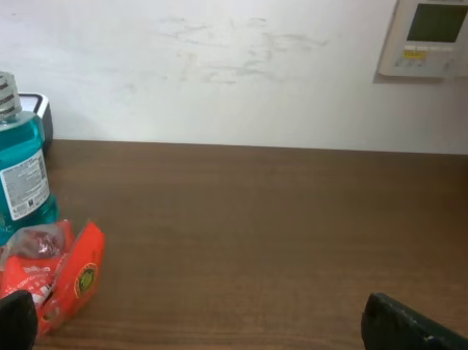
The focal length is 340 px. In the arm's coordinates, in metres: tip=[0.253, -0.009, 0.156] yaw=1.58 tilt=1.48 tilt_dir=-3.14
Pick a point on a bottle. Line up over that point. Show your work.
Bottle: at (5, 139)
Going straight down, the gripper lands: below the image
Gap right in the image ≈ -0.171 m
Gap up in the image ≈ 0.215 m
Image right, in the arm's axes = (cos(yaw), sin(yaw)) = (cos(1.58), sin(1.58)) = (-0.009, 1.000)
Image up, in the arm's axes = (-sin(yaw), cos(yaw)) = (-1.000, -0.009)
Move = gap right * image right + gap up * image up = -0.171 * (-0.009, 1.000) + 0.215 * (-1.000, -0.009) = (-0.213, -0.173) m
Goal = tip + move = (0.253, -0.009) + (-0.213, -0.173) = (0.040, -0.182) m
Length of the move = sqrt((-0.213)^2 + (-0.173)^2) = 0.274 m
Lined up before the move (within 0.02 m)? 0.274 >= 0.02, so no
